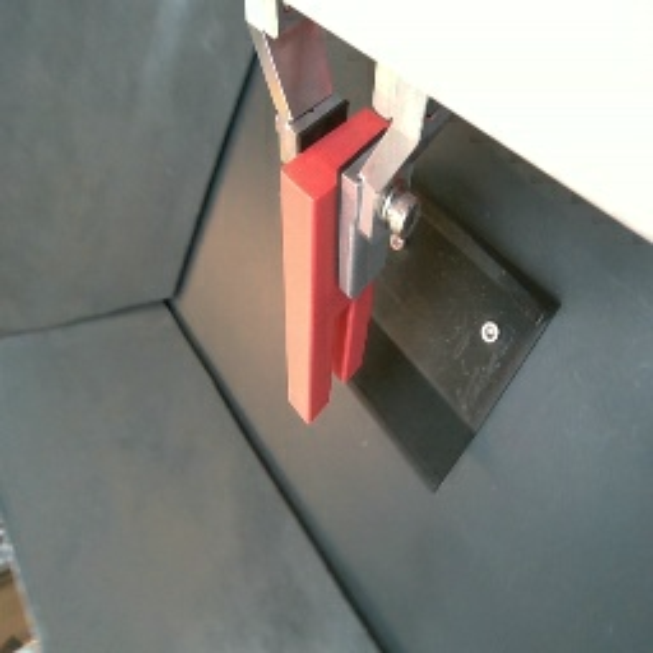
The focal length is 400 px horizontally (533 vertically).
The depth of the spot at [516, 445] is 9.7 in.
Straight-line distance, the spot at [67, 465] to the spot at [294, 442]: 8.7 in.
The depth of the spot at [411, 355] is 10.8 in.
